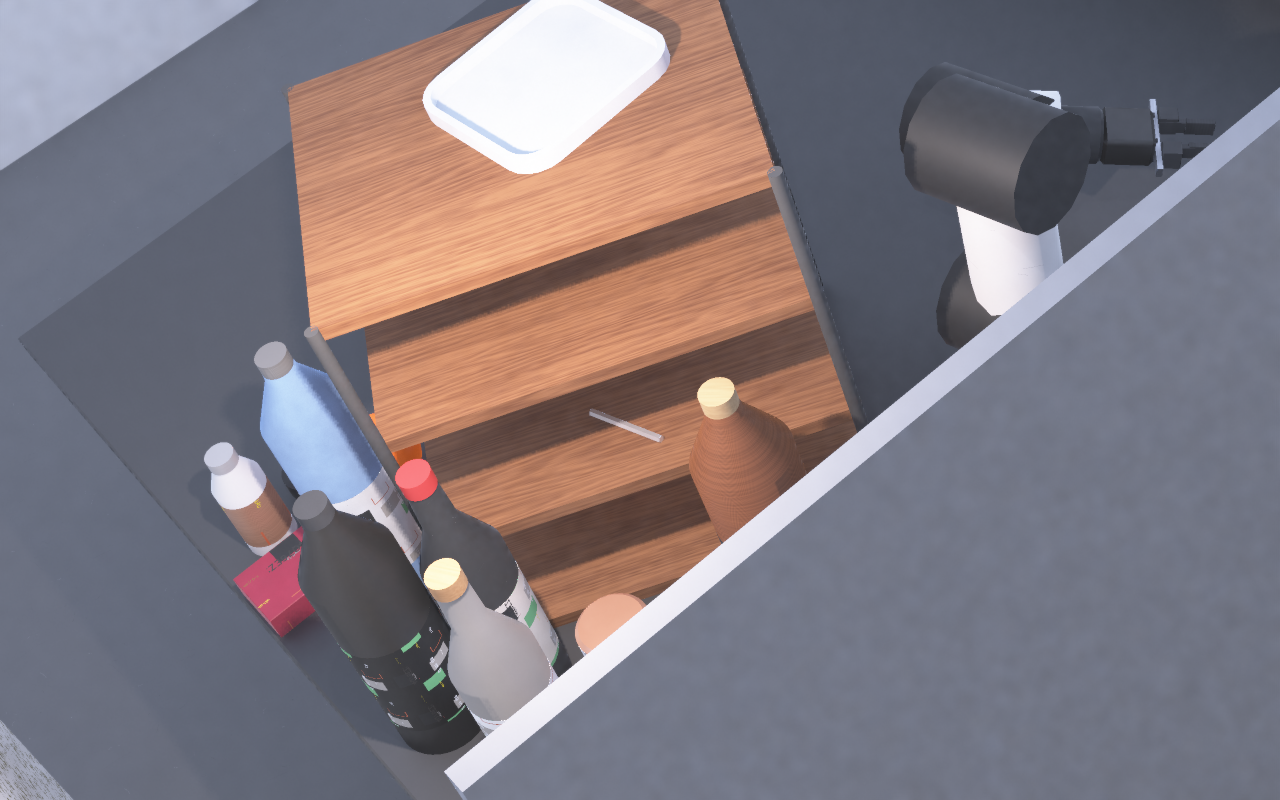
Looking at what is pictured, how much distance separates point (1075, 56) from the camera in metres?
2.353

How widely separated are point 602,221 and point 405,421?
25.9cm

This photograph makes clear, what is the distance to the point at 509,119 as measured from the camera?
6.059 ft

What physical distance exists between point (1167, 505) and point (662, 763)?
437mm

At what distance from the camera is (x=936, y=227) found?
225.1 cm

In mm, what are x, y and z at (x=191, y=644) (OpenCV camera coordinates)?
(-647, 353, 3257)

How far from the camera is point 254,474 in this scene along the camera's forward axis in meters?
2.168

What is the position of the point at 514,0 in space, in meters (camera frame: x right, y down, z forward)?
(-0.150, -0.478, 2.702)

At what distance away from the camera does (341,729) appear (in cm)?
307.6

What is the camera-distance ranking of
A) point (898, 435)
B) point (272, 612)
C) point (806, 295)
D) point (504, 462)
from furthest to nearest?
point (272, 612) → point (504, 462) → point (806, 295) → point (898, 435)

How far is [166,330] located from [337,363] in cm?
77.0

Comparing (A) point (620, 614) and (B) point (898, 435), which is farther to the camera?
(A) point (620, 614)

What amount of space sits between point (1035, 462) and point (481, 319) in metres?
0.612

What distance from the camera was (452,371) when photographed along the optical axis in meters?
1.886

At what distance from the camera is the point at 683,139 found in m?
1.773

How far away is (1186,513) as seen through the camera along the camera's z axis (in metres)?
1.604

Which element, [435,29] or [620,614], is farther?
[435,29]
